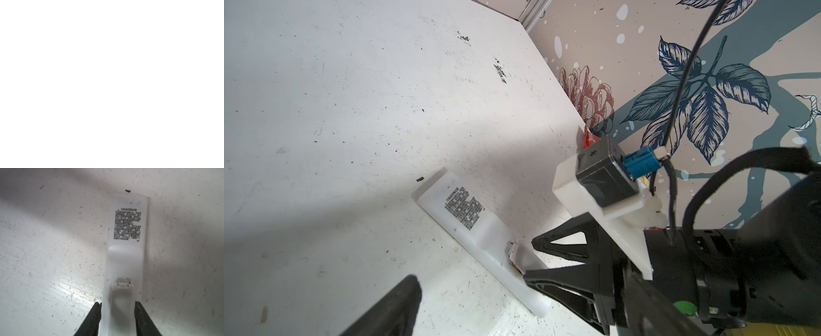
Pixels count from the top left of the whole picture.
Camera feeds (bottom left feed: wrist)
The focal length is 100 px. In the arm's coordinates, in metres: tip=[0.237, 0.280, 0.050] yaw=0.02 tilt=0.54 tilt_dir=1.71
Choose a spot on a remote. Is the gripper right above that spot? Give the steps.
Remote: at (127, 256)
Where the gripper would land: (117, 300)
Gap right in the picture ≈ 0.011 m
Gap up in the picture ≈ 0.046 m
Picture right, in the arm's axes = (cos(yaw), sin(yaw)) = (cos(0.02), sin(0.02)) = (1.000, 0.020)
Picture up, in the arm's axes = (-sin(yaw), cos(yaw)) = (-0.020, 1.000)
Move = gap right × picture right + gap up × picture up = 0.011 × (1.000, 0.020) + 0.046 × (-0.020, 1.000) = (0.010, 0.046) m
Goal = tip + move = (0.237, 0.280) + (0.010, 0.046) = (0.247, 0.326) m
Distance to move = √(0.010² + 0.046²) = 0.047 m
Lined up (within 0.02 m)? 0.047 ≥ 0.02, so no
